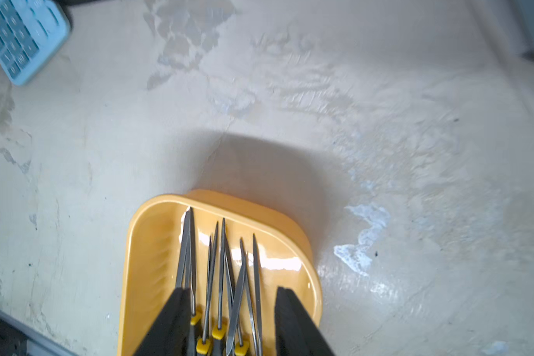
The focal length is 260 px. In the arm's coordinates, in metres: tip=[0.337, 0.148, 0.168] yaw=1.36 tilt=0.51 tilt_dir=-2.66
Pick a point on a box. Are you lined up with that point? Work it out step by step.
Box: at (142, 249)
Spot straight below the gripper: (290, 203)
Offset right in the image ~ -0.130 m
Offset up in the image ~ -0.041 m
Image right, in the arm's axes = (cos(yaw), sin(yaw)) = (cos(1.36), sin(1.36)) = (0.209, 0.978)
Image up, in the arm's axes = (-sin(yaw), cos(yaw)) = (-0.978, 0.209)
Move = offset right * image right + offset up * image up = -0.130 * (0.209, 0.978) + (-0.041) * (-0.978, 0.209) = (0.013, -0.136) m
Target = tip + move = (0.337, 0.148) + (0.013, -0.136) = (0.350, 0.012) m
Length of the move = sqrt(0.013**2 + (-0.136)**2) = 0.137 m
Lined up (within 0.02 m)? 0.137 >= 0.02, so no
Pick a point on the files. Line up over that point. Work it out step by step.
Files: at (223, 269)
Spot straight below the gripper: (290, 203)
Offset right in the image ~ -0.065 m
Offset up in the image ~ -0.069 m
Image right, in the arm's axes = (cos(yaw), sin(yaw)) = (cos(1.36), sin(1.36)) = (0.209, 0.978)
Image up, in the arm's axes = (-sin(yaw), cos(yaw)) = (-0.978, 0.209)
Move = offset right * image right + offset up * image up = -0.065 * (0.209, 0.978) + (-0.069) * (-0.978, 0.209) = (0.054, -0.078) m
Target = tip + move = (0.337, 0.148) + (0.054, -0.078) = (0.391, 0.070) m
Length of the move = sqrt(0.054**2 + (-0.078)**2) = 0.095 m
Lined up to begin with (within 0.02 m)? 0.095 >= 0.02, so no
